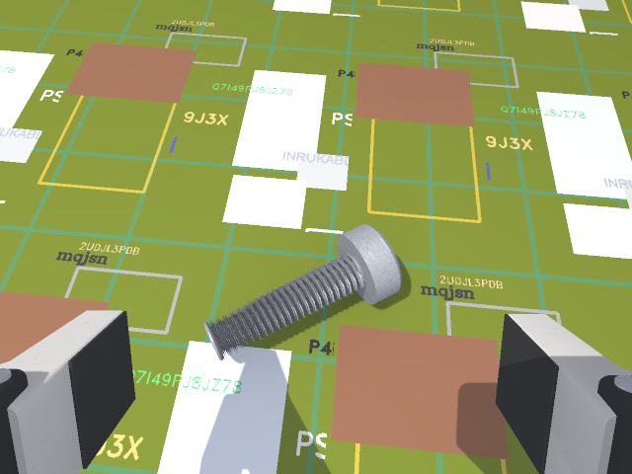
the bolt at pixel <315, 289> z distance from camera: 0.169 m
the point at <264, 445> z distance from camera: 0.162 m
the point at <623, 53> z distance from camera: 0.270 m
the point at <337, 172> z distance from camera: 0.223 m
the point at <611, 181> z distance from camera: 0.223 m
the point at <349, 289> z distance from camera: 0.176 m
